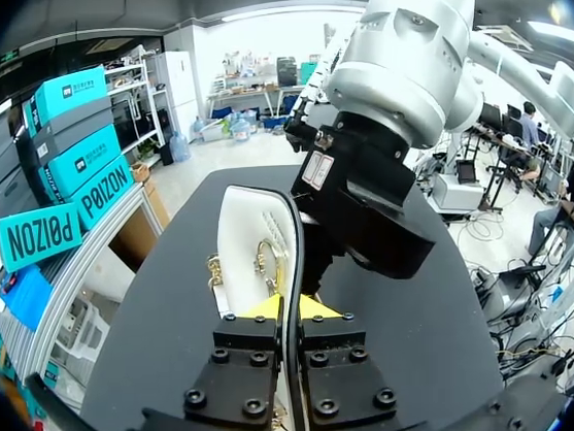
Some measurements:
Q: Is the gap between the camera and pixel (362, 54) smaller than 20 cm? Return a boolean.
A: True
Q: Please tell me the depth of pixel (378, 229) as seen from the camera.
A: 11.0 cm.
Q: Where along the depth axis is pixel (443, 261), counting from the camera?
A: 35.3 cm.
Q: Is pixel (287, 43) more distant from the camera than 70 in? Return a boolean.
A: True
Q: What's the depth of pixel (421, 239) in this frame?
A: 10.3 cm.
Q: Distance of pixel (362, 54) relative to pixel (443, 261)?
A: 41.3 cm.
